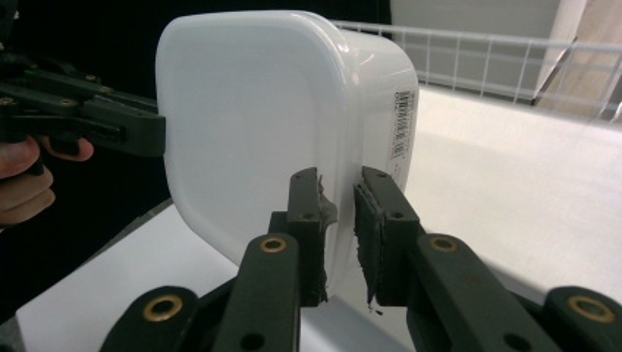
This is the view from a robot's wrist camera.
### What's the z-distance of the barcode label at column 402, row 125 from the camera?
5.7 in.

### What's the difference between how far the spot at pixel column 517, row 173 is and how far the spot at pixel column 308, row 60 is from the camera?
3.9 in.

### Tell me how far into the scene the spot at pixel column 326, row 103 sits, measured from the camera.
4.1 in.

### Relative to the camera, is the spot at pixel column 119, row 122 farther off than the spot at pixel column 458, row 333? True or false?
True.

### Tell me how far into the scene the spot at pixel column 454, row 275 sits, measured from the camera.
2.3 in.

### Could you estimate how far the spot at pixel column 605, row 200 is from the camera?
7.0 in.

